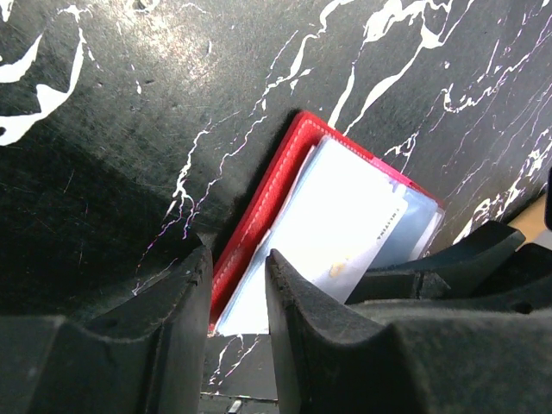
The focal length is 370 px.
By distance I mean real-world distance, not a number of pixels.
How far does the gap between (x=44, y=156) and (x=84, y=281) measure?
0.046 meters

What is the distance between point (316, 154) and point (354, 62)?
3.9cm

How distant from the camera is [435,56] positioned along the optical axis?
17.9 cm

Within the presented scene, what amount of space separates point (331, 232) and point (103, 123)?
108 millimetres

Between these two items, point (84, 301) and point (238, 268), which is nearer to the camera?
point (84, 301)

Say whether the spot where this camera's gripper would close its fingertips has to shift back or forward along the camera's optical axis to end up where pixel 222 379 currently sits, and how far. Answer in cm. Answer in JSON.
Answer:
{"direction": "forward", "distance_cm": 5.3}

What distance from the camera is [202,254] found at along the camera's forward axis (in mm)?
132

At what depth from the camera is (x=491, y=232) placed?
0.736 feet

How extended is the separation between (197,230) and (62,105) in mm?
65

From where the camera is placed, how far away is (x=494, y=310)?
6.73 inches

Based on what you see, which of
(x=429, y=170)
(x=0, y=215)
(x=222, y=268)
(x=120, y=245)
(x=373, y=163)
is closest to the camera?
(x=0, y=215)

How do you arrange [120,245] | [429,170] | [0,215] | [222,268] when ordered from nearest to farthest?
[0,215], [120,245], [222,268], [429,170]

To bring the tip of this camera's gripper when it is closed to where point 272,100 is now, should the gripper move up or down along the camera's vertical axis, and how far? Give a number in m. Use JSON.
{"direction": "up", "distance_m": 0.057}

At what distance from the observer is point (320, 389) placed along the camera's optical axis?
2.19 inches

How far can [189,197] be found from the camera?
13.0cm

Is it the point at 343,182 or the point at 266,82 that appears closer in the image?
the point at 266,82

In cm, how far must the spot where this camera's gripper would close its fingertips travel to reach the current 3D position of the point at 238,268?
0.9

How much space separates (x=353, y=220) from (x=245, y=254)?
55 mm

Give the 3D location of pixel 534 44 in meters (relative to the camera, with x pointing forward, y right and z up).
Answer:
(0.231, 0.150, 0.095)

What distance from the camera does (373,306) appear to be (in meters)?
0.173

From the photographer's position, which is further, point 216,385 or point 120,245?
point 216,385

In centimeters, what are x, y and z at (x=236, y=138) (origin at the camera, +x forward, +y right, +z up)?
(13.1, -1.4, 2.4)

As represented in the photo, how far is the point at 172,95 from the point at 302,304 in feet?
0.232

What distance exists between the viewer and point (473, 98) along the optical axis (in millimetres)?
218

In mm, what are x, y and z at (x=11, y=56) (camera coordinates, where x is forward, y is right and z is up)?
(80, -61, 35)

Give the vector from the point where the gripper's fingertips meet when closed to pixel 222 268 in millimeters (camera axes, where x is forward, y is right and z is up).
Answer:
(3, -6, -6)

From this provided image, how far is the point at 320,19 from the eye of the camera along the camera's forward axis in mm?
129
